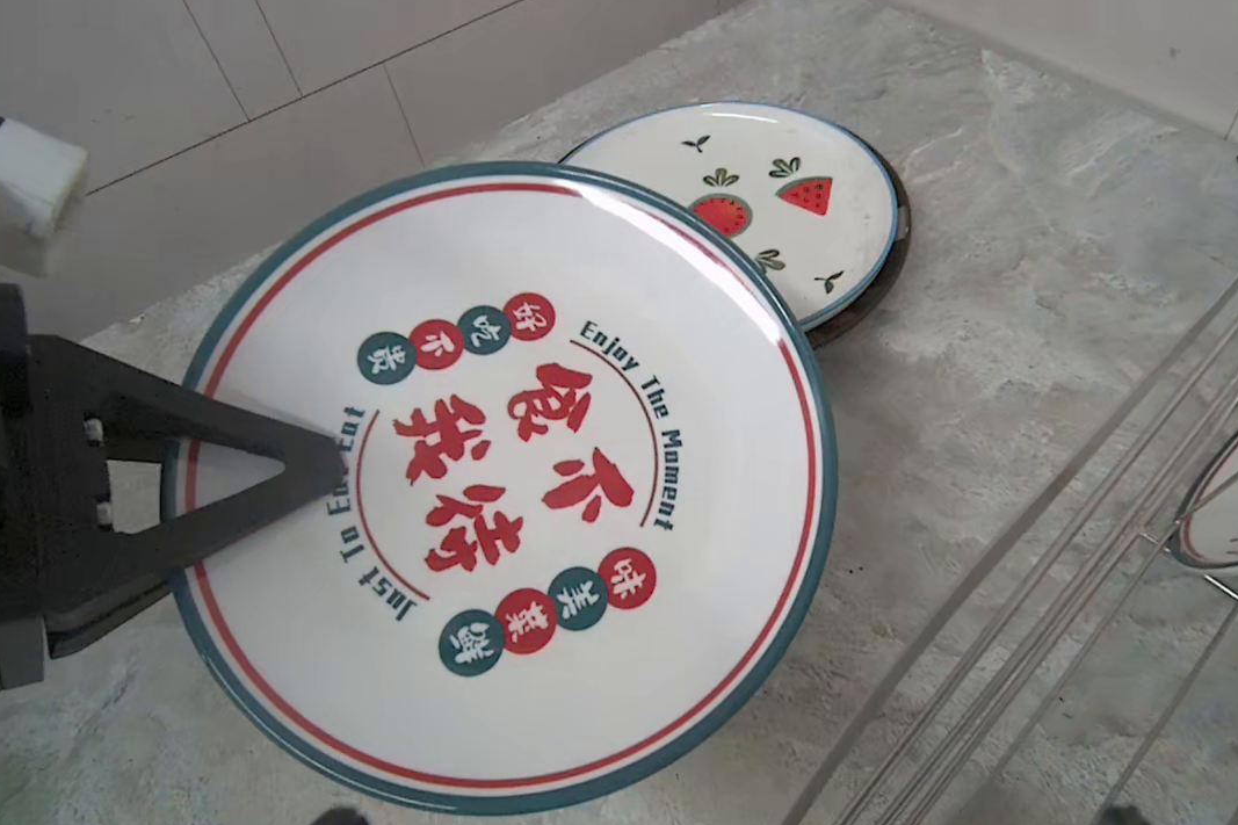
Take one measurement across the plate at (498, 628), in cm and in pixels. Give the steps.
True span: about 19.8 cm
Edges: (496, 812), (520, 164)
Apparent span = sqrt((520 - 496)^2 + (812 - 164)^2) = 648 px
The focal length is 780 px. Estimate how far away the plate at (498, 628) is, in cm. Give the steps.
Depth = focal length * true span / apparent span = 780 * 19.8 / 648 = 23.8 cm
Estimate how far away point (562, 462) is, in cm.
26.1
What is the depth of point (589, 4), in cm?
64.1
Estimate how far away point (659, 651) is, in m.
0.233
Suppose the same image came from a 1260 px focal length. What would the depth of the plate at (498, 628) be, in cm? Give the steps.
Depth = focal length * true span / apparent span = 1260 * 19.8 / 648 = 38.5 cm
